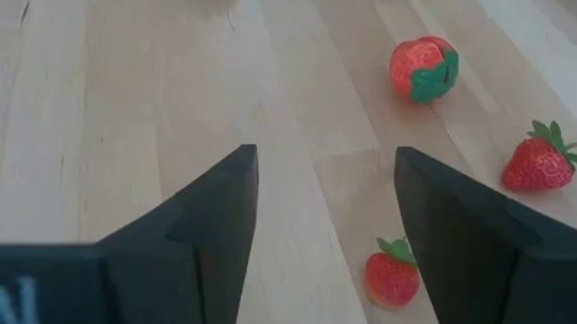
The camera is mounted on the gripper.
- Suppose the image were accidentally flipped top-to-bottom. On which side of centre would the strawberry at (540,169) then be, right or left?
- right
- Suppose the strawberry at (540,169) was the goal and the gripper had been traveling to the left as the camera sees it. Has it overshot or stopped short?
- overshot
